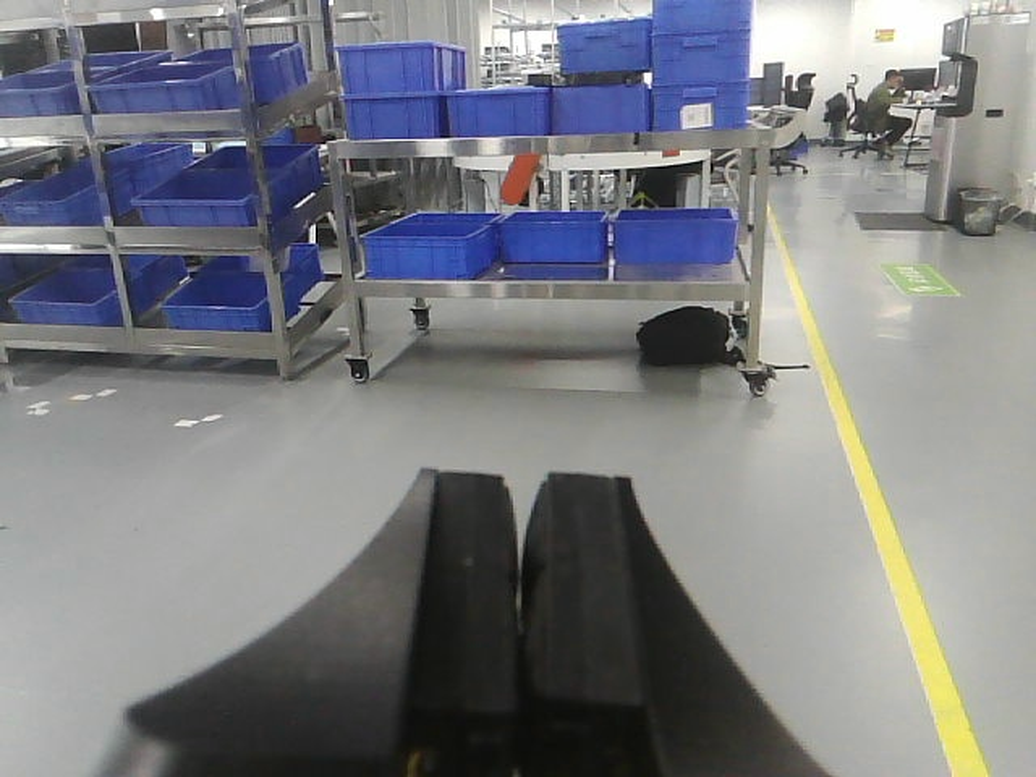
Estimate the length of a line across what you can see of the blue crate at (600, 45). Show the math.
Physical span ≈ 28.3 cm
Edges: (561, 47), (650, 44)
Apparent span = √((650 − 561)² + (47 − 44)²) = 89 px
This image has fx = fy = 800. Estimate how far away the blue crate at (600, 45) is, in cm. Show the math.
Distance = focal length × physical span / apparent span = 800 × 28.3 / 89 = 254.4 cm
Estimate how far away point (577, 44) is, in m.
2.589
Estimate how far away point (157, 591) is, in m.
1.693
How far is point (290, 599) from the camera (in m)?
1.640
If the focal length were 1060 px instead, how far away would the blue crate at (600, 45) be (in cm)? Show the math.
Distance = focal length × physical span / apparent span = 1060 × 28.3 / 89 = 337.1 cm
